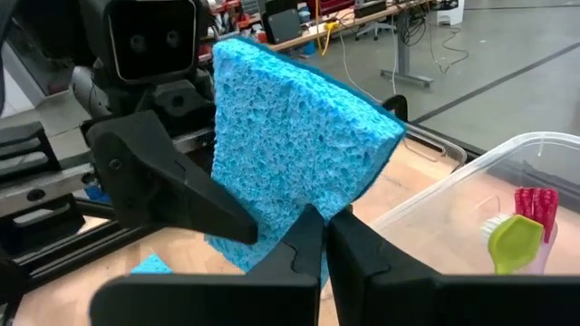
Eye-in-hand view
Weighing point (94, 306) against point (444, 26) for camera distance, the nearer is point (94, 306).
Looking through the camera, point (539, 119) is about 2007 mm away.
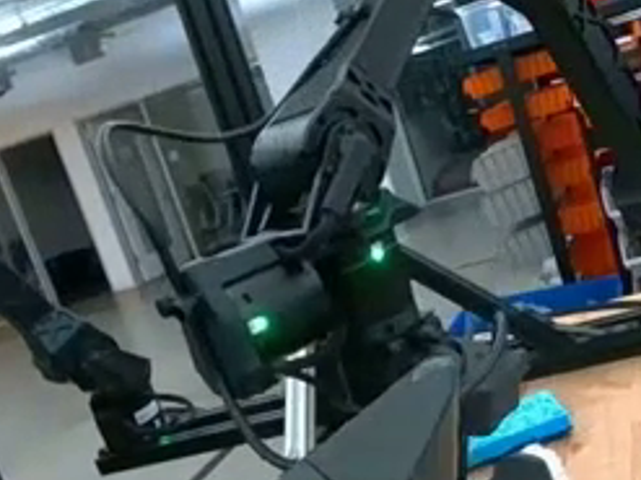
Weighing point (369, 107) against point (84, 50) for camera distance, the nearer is point (369, 107).
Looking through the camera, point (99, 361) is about 890 mm away.
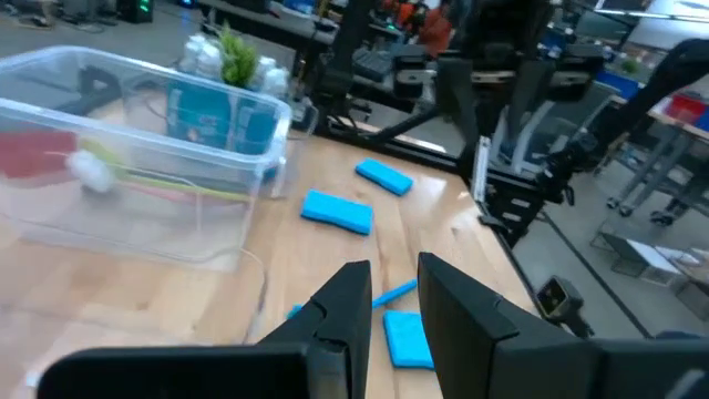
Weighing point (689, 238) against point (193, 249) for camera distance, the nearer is point (193, 249).
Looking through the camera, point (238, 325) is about 340 mm away.
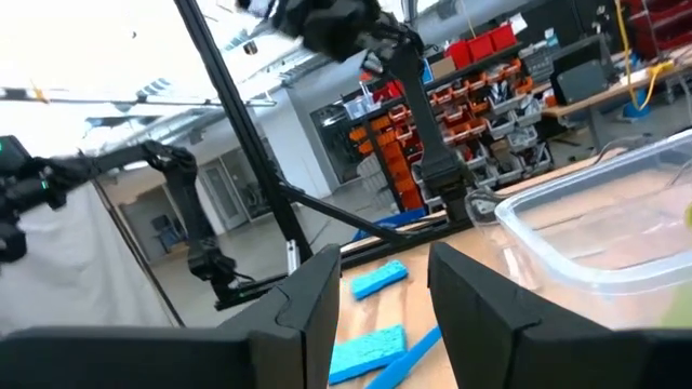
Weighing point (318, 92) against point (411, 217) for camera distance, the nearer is point (411, 217).
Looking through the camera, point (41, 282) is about 1947 mm away.
